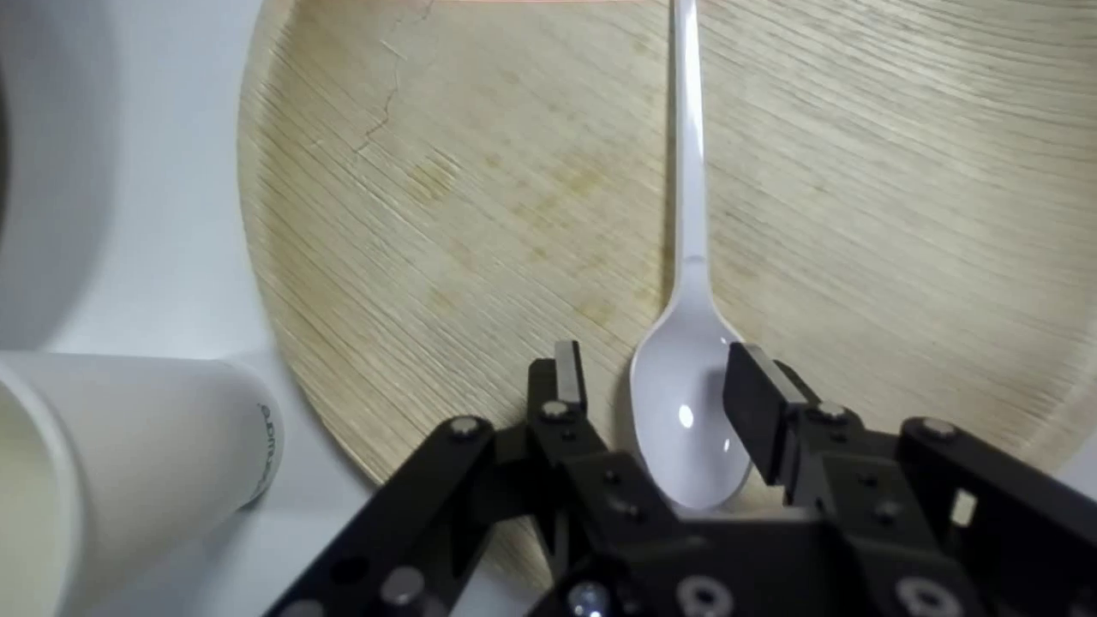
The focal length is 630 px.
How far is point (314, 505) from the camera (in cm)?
21.6
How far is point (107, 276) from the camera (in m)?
0.230
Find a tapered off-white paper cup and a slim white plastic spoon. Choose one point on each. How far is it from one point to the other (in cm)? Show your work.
Tapered off-white paper cup: pixel (163, 429), depth ≈ 15.8 cm
Slim white plastic spoon: pixel (693, 274), depth ≈ 18.9 cm
Difference in the image plane ≈ 14.6 cm
Depth difference = 18.9 - 15.8 = 3.1 cm
Straight-line distance = √(difference in the image plane² + depth difference²) = √(14.6² + 3.1²) = 14.9 cm
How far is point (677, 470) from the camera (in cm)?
18.3
